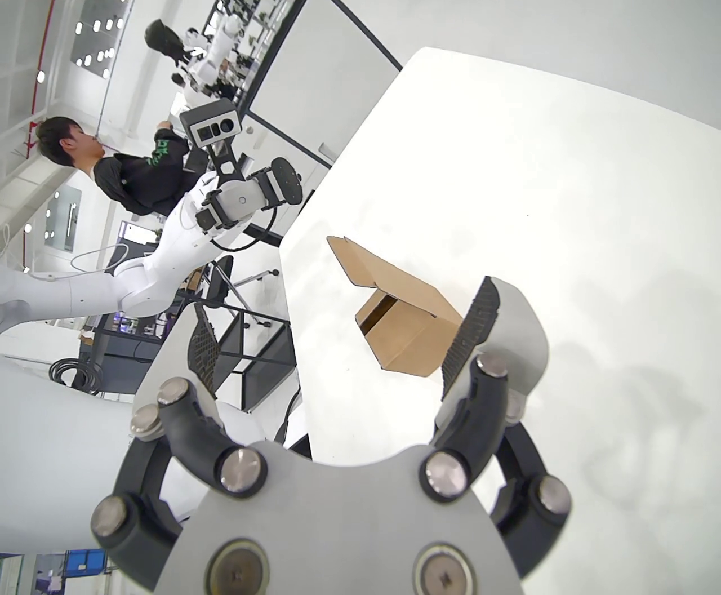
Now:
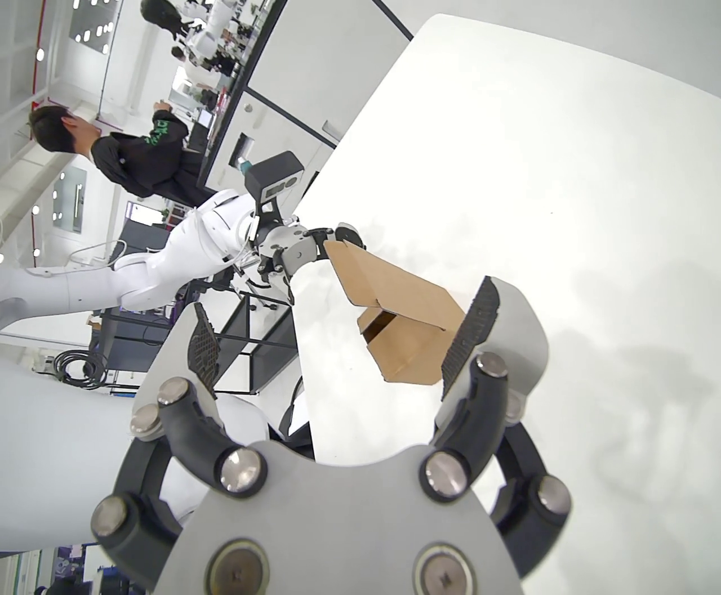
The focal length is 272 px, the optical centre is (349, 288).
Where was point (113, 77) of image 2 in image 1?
[113, 101]
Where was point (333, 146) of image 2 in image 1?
[329, 166]
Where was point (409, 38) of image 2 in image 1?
[399, 69]
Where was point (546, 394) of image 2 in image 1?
hidden
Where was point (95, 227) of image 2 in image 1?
[87, 246]
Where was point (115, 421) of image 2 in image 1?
[112, 425]
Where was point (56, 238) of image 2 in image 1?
[47, 256]
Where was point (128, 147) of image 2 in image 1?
[130, 168]
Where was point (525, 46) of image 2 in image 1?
[502, 74]
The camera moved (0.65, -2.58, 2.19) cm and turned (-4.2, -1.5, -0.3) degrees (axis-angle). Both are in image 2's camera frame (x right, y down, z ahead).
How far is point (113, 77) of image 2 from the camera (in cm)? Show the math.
Match in image 1: (113, 101)
Lens distortion: too large to triangulate
Depth ≈ 419.0 cm
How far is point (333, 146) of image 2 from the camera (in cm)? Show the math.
Match in image 1: (329, 166)
Lens distortion: small
Corrected for the turn = (329, 166) rotated by (4.2, 1.5, 0.3) degrees = (336, 141)
Parallax in y = 141 - 146 = -5 px, too small to triangulate
Depth ≈ 86.4 cm
